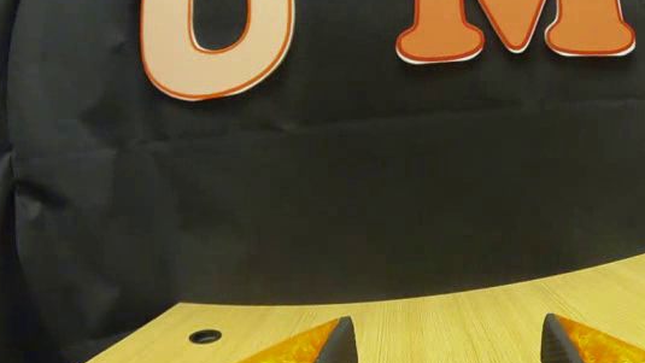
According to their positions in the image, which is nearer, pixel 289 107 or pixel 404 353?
pixel 404 353

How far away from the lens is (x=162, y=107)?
57.2 cm

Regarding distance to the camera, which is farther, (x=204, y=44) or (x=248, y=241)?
(x=248, y=241)

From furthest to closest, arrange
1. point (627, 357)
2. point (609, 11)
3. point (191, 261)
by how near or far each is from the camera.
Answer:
point (191, 261)
point (609, 11)
point (627, 357)

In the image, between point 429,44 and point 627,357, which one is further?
point 429,44

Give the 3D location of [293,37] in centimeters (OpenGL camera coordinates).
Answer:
(-5.0, 22.1, -50.5)

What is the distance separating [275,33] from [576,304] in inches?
24.50

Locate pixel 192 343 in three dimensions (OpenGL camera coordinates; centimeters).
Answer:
(-22.3, -28.0, -53.9)

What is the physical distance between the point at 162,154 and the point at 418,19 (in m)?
0.46

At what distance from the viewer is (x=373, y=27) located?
1.581 ft

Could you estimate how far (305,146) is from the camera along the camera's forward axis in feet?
1.80

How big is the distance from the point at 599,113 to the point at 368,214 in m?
0.40

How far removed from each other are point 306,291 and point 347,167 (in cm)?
25.4

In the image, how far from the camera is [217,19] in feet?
1.68

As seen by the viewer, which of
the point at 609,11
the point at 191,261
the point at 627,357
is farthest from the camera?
the point at 191,261

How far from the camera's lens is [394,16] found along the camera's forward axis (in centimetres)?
47.2

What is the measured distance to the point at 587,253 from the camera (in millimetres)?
529

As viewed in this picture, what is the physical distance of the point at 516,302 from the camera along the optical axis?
514 mm

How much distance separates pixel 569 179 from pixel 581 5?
309 mm

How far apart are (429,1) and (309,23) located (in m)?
0.17

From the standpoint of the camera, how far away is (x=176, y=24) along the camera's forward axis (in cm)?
52.4

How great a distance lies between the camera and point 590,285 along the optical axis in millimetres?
489

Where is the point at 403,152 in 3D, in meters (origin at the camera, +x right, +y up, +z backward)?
(0.112, 0.046, -0.529)
